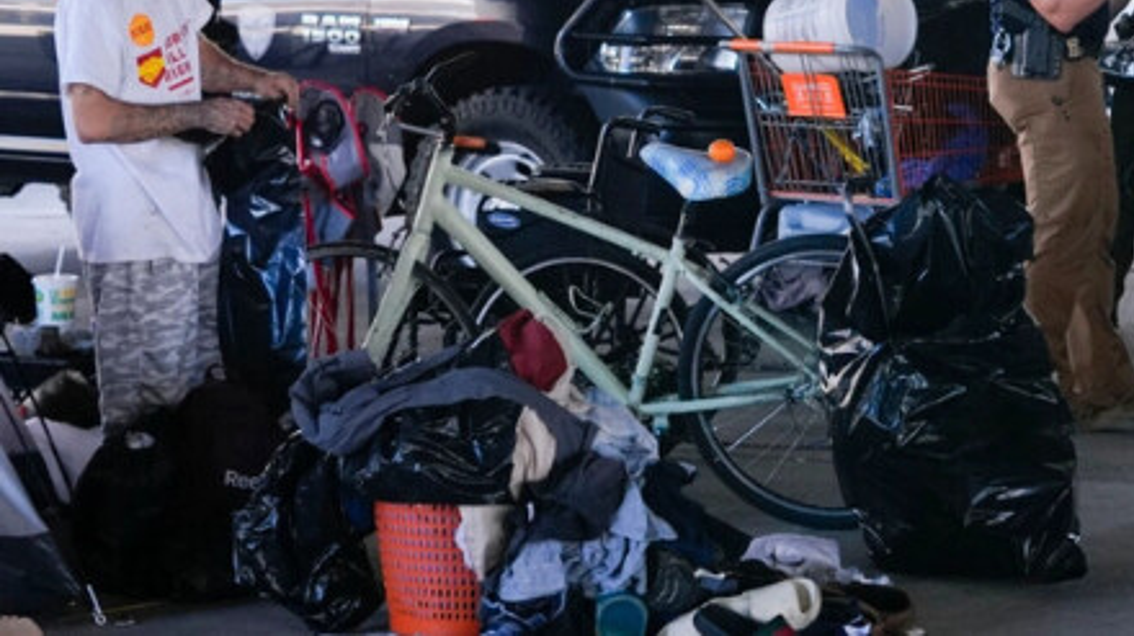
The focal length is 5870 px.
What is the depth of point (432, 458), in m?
12.766
